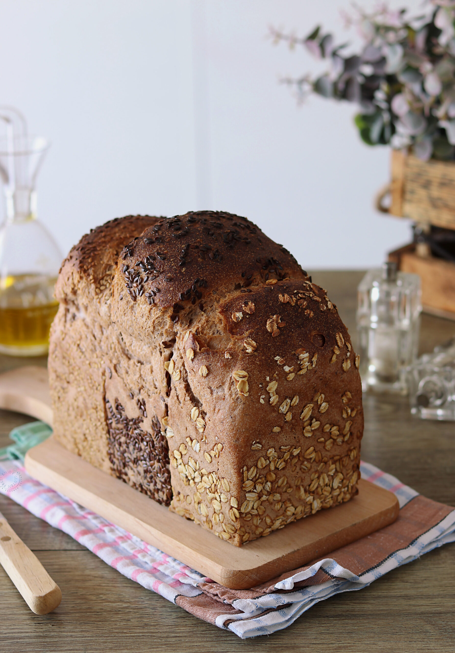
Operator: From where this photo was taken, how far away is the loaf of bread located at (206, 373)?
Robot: It's about 0.547 m away.
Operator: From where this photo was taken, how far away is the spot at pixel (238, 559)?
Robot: It's about 0.549 m away.
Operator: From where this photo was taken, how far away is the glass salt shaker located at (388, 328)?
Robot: It's about 0.785 m away.
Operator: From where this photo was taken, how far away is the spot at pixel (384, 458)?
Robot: It's about 0.686 m away.
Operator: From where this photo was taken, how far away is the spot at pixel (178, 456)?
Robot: It's about 0.581 m away.
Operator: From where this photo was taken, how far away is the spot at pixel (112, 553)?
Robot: It's about 0.578 m away.
